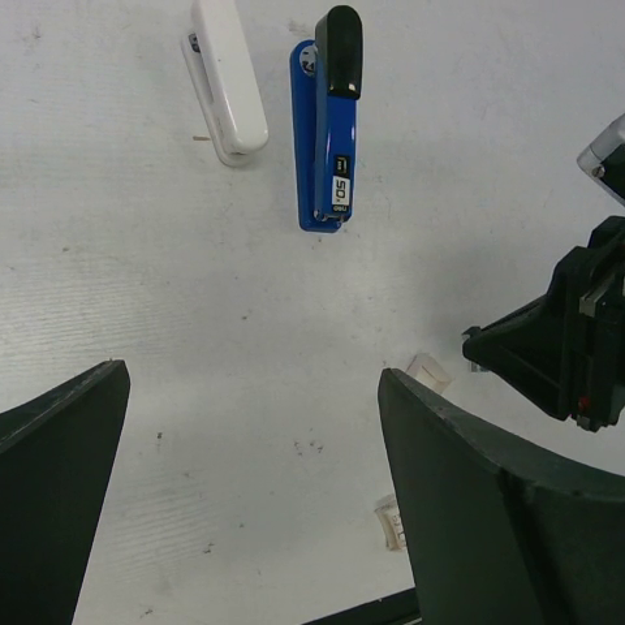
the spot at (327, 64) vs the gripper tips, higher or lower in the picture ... higher
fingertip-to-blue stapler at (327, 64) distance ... 273 millimetres
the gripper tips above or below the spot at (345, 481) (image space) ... above
